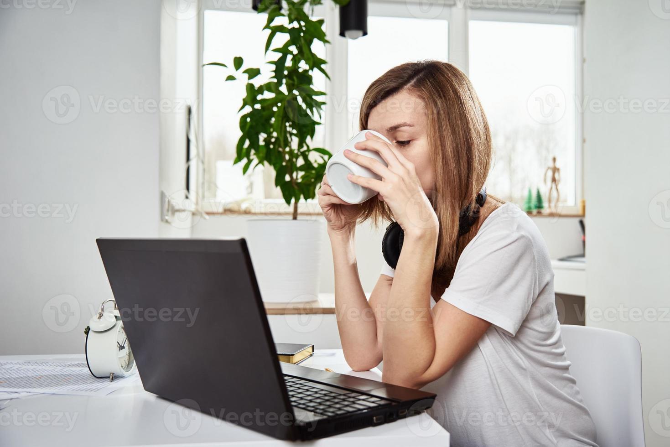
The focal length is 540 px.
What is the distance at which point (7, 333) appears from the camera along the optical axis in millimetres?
1639

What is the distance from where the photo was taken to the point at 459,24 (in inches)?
127

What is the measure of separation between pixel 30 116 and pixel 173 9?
674mm

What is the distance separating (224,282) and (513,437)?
58 centimetres

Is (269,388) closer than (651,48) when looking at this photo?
Yes

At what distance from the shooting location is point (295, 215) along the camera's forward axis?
208cm

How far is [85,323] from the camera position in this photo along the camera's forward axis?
66.6 inches

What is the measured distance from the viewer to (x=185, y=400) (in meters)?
0.70

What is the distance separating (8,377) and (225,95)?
7.88 feet

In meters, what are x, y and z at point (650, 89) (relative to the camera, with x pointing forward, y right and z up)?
(1.73, 1.01, 0.43)

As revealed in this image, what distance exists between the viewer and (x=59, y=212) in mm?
1663

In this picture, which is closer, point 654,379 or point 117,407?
point 117,407

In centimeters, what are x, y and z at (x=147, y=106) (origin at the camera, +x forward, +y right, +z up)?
(173, -60, 37)

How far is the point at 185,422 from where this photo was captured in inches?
24.7

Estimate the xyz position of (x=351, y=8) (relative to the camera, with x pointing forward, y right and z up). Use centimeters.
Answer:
(204, 6, 81)

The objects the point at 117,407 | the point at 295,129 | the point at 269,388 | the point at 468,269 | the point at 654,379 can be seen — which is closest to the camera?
the point at 269,388

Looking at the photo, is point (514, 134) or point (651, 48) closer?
point (651, 48)

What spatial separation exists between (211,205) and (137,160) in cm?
127

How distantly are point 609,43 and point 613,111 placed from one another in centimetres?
26

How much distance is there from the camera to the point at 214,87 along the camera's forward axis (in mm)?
3035

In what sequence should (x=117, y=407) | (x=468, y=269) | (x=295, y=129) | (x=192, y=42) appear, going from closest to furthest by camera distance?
(x=117, y=407) < (x=468, y=269) < (x=295, y=129) < (x=192, y=42)

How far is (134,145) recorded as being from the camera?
1.71 meters

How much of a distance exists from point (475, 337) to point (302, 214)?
212 centimetres
